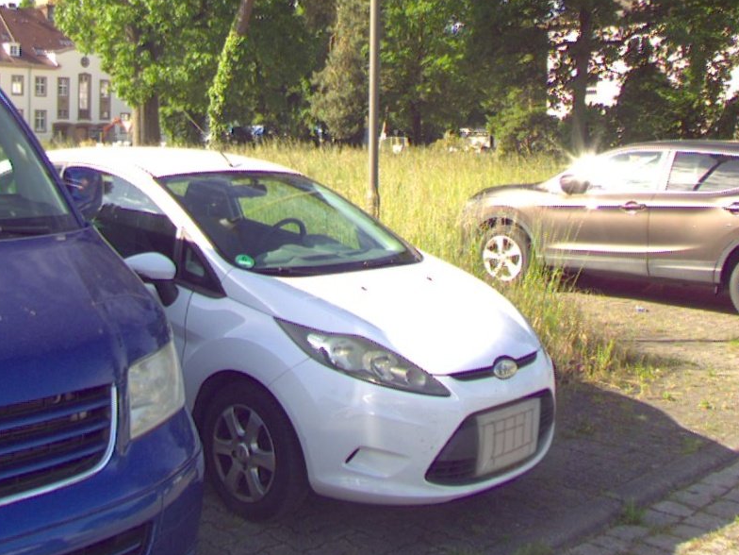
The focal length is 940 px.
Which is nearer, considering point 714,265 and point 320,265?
point 320,265

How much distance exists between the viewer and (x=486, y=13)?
3968 cm

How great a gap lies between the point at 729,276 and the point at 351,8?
74.3 ft

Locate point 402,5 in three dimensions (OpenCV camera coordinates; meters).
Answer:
(2.22, -17.37, 61.65)

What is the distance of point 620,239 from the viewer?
969 cm

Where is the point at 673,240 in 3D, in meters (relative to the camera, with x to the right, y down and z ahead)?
(2.80, -0.37, 9.41)

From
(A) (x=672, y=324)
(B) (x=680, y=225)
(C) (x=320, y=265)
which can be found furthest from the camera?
(B) (x=680, y=225)

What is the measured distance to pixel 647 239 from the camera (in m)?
9.51

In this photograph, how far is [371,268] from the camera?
14.7ft

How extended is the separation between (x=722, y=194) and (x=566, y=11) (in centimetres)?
3558

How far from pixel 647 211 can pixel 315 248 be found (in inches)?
223

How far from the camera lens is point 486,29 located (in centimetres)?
4011

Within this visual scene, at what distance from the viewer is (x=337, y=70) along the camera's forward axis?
30557 millimetres

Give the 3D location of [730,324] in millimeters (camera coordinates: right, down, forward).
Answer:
(3046, 343, 8786)

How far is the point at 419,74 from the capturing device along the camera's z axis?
6485cm

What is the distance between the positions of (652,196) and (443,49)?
58.1 metres

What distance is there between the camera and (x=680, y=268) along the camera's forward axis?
9.34m

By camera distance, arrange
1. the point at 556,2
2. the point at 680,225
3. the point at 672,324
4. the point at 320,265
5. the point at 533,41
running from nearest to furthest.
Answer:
the point at 320,265 < the point at 672,324 < the point at 680,225 < the point at 556,2 < the point at 533,41

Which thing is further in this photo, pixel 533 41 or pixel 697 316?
pixel 533 41

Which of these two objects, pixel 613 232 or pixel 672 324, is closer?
pixel 672 324

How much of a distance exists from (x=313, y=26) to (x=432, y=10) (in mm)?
35093

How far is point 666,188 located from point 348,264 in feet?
18.7

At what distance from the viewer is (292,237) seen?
5412 mm
